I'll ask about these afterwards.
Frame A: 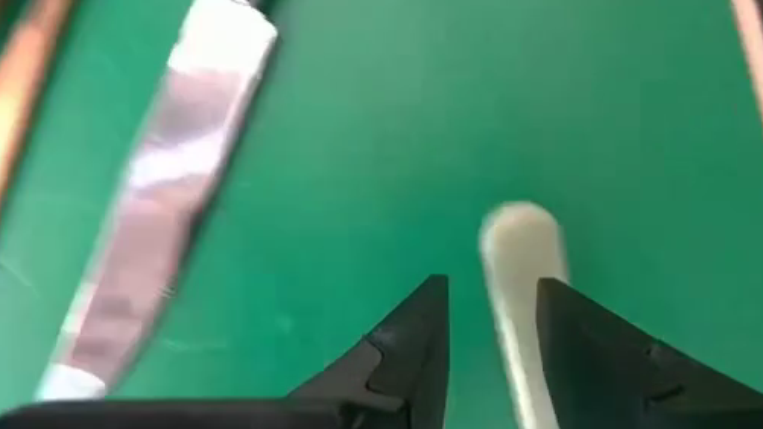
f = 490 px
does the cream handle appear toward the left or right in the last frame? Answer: right
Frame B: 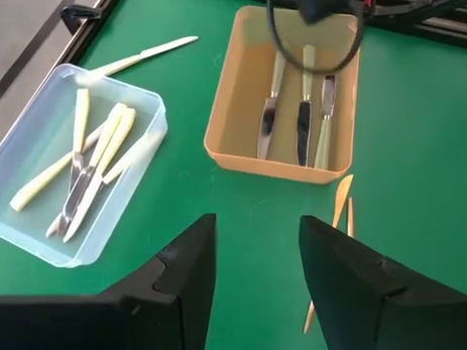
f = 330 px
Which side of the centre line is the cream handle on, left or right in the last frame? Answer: left
